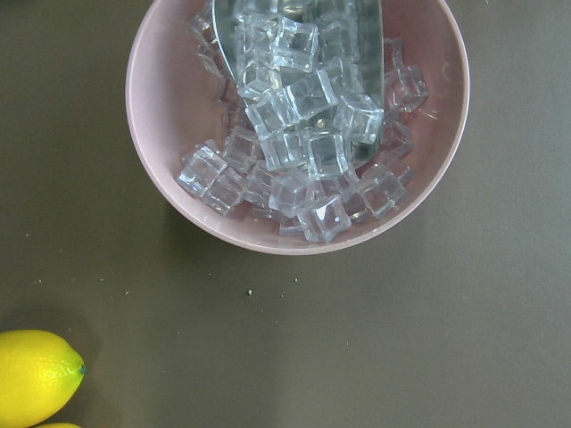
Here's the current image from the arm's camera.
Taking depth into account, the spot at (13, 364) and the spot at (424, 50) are 35 cm apart.
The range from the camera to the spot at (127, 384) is 33 cm.
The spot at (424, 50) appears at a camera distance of 27 cm.
